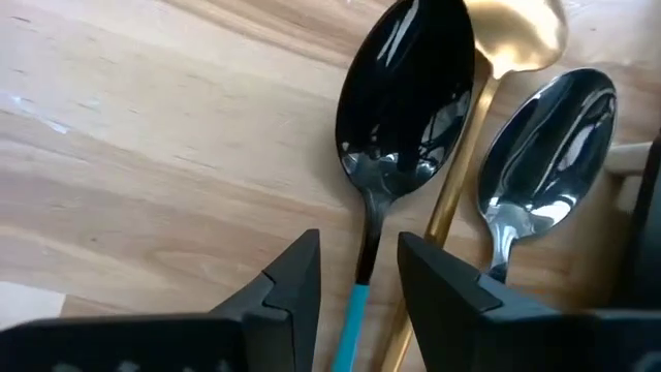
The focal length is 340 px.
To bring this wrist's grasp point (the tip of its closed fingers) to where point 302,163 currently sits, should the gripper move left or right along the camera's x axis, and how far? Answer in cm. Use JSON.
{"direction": "left", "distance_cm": 2.3}

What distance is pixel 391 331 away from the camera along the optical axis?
120mm

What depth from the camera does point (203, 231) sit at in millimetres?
114

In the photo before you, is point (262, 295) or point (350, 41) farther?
point (350, 41)

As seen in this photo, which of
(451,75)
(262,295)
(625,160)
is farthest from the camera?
(625,160)

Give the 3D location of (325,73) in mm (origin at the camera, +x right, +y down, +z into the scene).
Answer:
(-4, -39, 118)

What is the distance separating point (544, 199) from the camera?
117 mm

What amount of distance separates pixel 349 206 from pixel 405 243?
2.9cm

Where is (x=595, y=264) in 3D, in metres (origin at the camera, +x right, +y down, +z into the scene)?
(0.101, 0.031, 0.129)

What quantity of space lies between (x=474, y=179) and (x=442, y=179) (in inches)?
0.49

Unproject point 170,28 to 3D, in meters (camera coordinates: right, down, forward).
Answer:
(-0.056, -0.053, 0.112)

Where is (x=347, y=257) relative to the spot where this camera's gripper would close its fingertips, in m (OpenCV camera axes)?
(-0.007, 0.007, 0.010)

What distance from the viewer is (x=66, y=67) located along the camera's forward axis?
0.109 meters

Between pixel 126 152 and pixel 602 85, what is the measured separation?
0.535ft

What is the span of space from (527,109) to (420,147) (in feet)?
0.142

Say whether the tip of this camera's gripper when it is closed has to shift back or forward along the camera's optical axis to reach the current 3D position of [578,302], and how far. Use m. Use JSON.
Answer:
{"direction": "forward", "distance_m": 0.019}

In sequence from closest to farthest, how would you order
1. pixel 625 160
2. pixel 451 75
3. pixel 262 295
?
pixel 262 295 → pixel 451 75 → pixel 625 160

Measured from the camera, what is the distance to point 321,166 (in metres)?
0.118

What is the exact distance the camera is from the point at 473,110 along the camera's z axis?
4.62 inches

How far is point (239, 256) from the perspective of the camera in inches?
4.53

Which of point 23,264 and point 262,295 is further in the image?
point 23,264

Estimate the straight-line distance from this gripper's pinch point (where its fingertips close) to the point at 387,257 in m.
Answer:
0.016

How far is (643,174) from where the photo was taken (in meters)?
0.118

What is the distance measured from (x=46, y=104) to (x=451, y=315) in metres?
0.136

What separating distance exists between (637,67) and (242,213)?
0.533ft

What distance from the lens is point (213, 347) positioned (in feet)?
0.113
